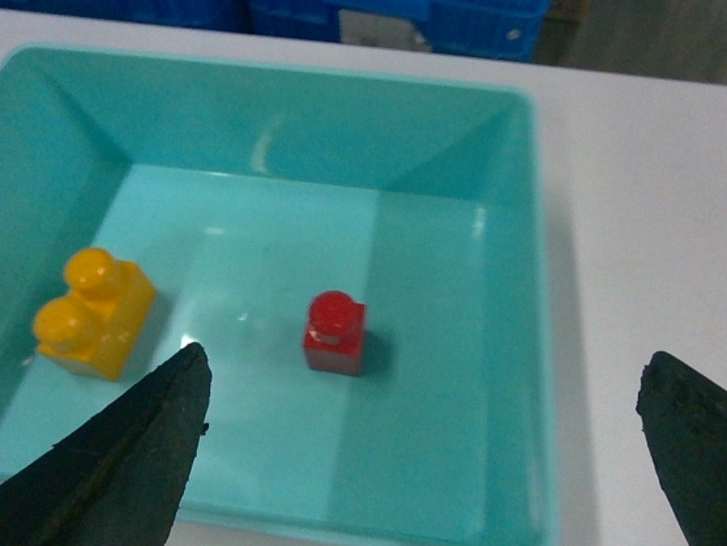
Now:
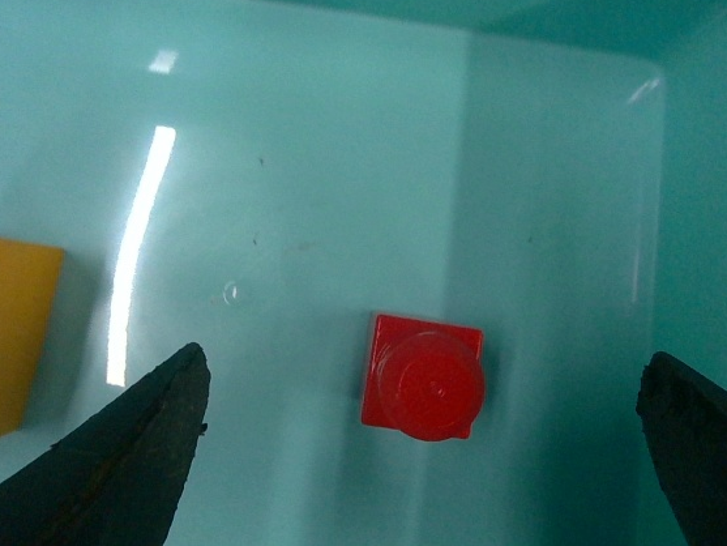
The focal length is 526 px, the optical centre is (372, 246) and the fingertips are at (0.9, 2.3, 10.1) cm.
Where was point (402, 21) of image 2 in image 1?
[344, 186]
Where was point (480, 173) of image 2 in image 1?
[382, 254]
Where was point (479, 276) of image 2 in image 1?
[381, 304]
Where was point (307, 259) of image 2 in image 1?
[285, 296]
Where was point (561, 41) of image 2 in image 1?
[424, 193]
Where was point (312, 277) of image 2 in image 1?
[288, 306]
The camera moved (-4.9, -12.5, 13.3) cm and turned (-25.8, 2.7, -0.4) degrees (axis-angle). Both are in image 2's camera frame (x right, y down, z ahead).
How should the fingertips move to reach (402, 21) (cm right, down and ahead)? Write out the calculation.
In image 1: (344, 186)
Lens distortion: small
Without the rotation = (344, 186) rotated by (25.8, -2.7, 0.4) degrees = (313, -88)
Parallax in y = -88 - 21 = -109 px
Pixels from centre = -88 - 246 = -334 px
Depth = (focal length * move down - pixels from centre * move ahead) / parallax = (526 * (-12.5) - (-334) * 13.3) / (-109) = (-6575 - (-4442.2)) / (-109) = -2132.8 / (-109) = 19.6 cm
Right of the camera = (x - centre x) * depth / focal length = (402 - 372) * 19.6 / 526 = 1.1 cm
Down from the camera = (y - centre y) * depth / focal length = (21 - 246) * 19.6 / 526 = -8.4 cm
Offset = (right, down, depth) - fingertips = (1.1, -8.4, 19.6) - (0.9, 2.3, 10.1) = (0.2, -10.7, 9.5) cm
If I closed now, would that point be between the fingertips? no
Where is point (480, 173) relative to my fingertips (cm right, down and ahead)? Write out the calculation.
In image 1: (382, 254)
Lens distortion: small
Without the rotation = (382, 254) rotated by (25.8, -2.7, 0.4) degrees = (357, 1)
Parallax in y = 1 - 173 = -172 px
Pixels from centre = 1 - 246 = -245 px
Depth = (focal length * move down - pixels from centre * move ahead) / parallax = (526 * (-12.5) - (-245) * 13.3) / (-172) = (-6575 - (-3258.5)) / (-172) = -3316.5 / (-172) = 19.3 cm
Right of the camera = (x - centre x) * depth / focal length = (480 - 372) * 19.3 / 526 = 4.0 cm
Down from the camera = (y - centre y) * depth / focal length = (173 - 246) * 19.3 / 526 = -2.7 cm
Offset = (right, down, depth) - fingertips = (4.0, -2.7, 19.3) - (0.9, 2.3, 10.1) = (3.1, -5.0, 9.2) cm
If I closed now, would that point be between the fingertips? no
